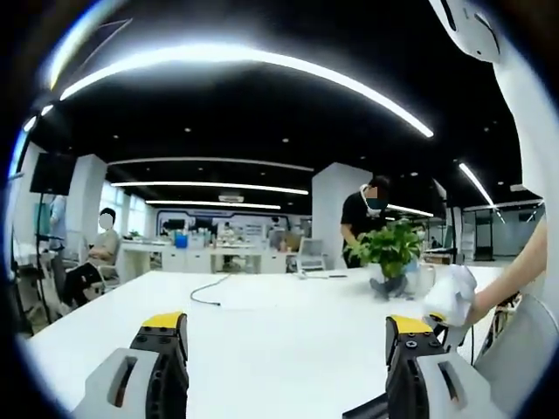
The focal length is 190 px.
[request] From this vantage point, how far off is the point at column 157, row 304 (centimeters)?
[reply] 46.6 centimeters.
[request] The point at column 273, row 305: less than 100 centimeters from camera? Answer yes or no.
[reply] Yes.
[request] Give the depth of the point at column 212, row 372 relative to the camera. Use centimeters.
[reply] 22.7 centimeters.
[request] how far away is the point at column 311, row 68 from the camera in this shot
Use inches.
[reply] 51.0 inches.
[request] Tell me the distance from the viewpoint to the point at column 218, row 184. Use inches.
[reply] 169.4 inches.
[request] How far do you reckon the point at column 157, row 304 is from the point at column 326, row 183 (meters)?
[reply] 3.411 meters.
